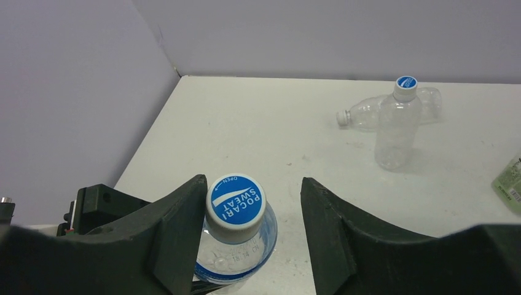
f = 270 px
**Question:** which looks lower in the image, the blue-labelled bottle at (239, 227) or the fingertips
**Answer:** The blue-labelled bottle at (239, 227)

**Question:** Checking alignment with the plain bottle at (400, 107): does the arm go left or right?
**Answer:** right

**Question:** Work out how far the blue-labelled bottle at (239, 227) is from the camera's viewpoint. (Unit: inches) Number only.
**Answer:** 5.0

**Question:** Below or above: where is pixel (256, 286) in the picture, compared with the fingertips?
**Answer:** Below

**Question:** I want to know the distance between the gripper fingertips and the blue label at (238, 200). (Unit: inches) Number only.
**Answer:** 0.8

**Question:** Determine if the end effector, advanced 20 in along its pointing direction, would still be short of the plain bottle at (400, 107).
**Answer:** No

